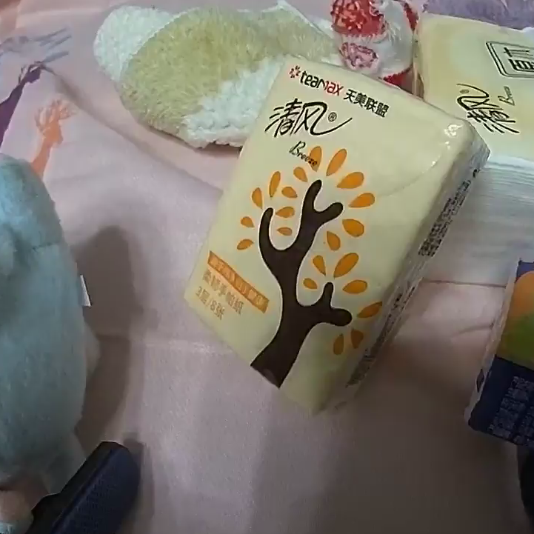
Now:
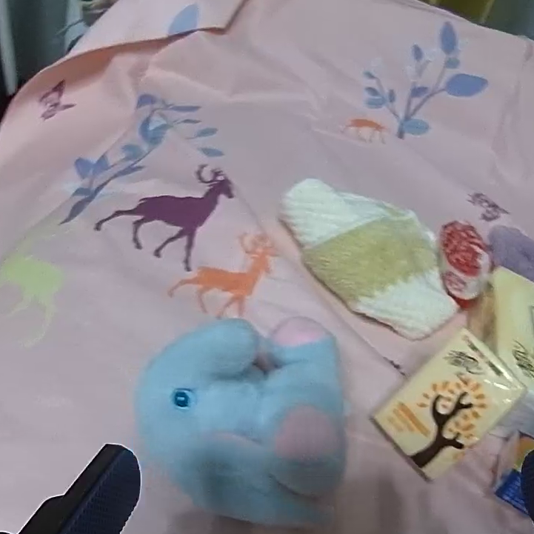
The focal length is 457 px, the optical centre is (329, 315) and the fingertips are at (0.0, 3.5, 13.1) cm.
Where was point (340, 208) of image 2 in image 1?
[147, 21]
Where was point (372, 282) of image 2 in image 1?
[195, 89]
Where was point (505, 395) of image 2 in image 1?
[411, 155]
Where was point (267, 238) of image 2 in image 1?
[62, 102]
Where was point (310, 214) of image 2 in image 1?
[117, 48]
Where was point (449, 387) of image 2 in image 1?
[284, 184]
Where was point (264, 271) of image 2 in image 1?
[55, 142]
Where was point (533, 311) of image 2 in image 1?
[494, 46]
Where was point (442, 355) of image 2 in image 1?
[263, 123]
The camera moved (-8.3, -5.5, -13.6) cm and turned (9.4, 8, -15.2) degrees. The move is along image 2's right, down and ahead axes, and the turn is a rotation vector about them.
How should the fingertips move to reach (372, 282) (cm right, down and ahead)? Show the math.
In image 1: (195, 89)
Lens distortion: large, but it mostly cancels out here
Without the rotation = (195, 89) rotated by (-9.4, -8, 15.2) degrees = (189, 134)
Shift in x = 189 - 372 = -183 px
Pixels from centre = 189 - 329 = -140 px
Depth = (focal length × move right - pixels from centre × move ahead) / shift = (457 × (-8.3) - (-140) × (-13.6)) / (-183) = (-3793.1 - 1904) / (-183) = -5697.1 / (-183) = 31.1 cm
Right of the camera = (x - centre x) × depth / focal length = (372 - 329) × 31.1 / 457 = 2.9 cm
Down from the camera = (y - centre y) × depth / focal length = (282 - 315) × 31.1 / 457 = -2.2 cm
Offset = (right, down, depth) - fingertips = (2.9, -2.2, 31.1) - (0.0, 3.5, 13.1) = (2.9, -5.7, 18.0) cm
Is that point where the fingertips would close? no
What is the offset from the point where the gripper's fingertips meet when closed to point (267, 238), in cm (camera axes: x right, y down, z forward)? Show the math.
In image 1: (62, 102)
Lens distortion: too large to triangulate
Depth ≈ 31.1 cm
Right of the camera = (x - centre x) × depth / focal length = (267 - 329) × 31.1 / 457 = -4.2 cm
Down from the camera = (y - centre y) × depth / focal length = (238 - 315) × 31.1 / 457 = -5.2 cm
Offset = (right, down, depth) - fingertips = (-4.2, -5.2, 31.1) - (0.0, 3.5, 13.1) = (-4.2, -8.7, 18.0) cm
Is that point where the fingertips would close? no
